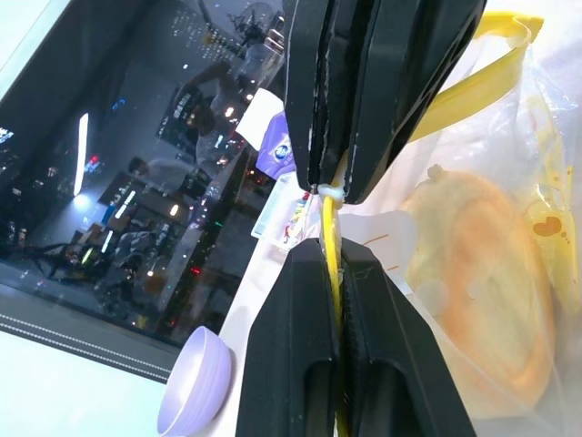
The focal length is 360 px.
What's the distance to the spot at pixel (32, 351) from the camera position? Looks like 626 millimeters.
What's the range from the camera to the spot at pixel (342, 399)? 67 millimeters, roughly.
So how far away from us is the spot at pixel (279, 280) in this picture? It's 75 millimeters away.
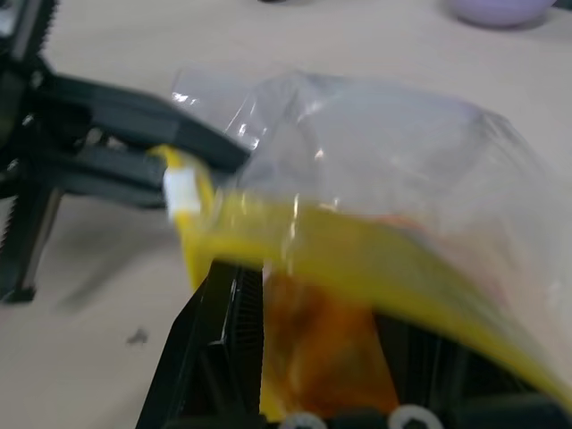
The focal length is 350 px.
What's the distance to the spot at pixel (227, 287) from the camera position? Looks like 68 millimeters.
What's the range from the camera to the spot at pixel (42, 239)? 114 millimeters, roughly.
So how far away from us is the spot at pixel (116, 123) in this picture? It's 106 millimeters away.
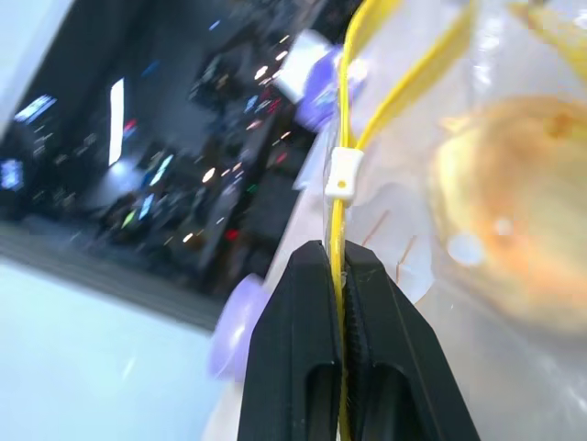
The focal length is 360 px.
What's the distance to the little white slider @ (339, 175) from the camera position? Looks like 84 millimeters.
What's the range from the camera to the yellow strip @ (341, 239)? 80 millimeters, roughly.
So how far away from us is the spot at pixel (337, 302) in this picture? It's 72 millimeters away.
